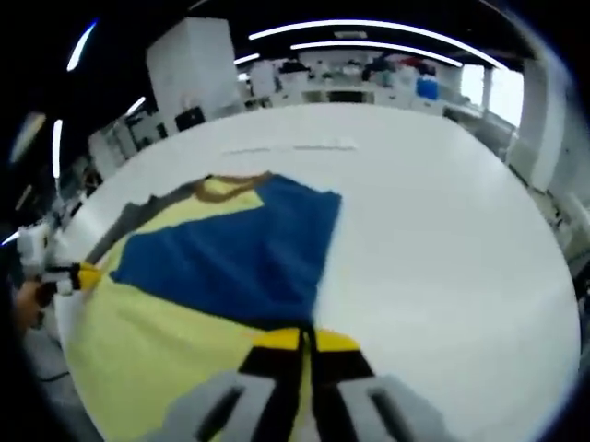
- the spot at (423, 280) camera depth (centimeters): 13.5
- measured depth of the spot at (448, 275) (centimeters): 13.2
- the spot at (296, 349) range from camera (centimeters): 8.5
